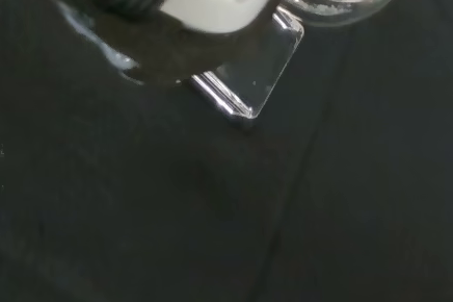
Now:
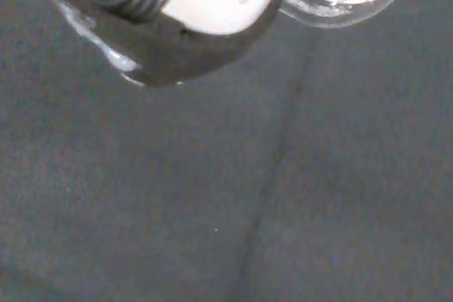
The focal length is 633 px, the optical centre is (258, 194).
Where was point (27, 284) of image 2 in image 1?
out of view
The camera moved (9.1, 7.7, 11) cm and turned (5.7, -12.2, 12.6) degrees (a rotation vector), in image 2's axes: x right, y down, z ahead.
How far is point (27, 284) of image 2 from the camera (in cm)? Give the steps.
Same point in image 1: out of view, so can't triangulate
Estimated depth ~ 20.0 cm
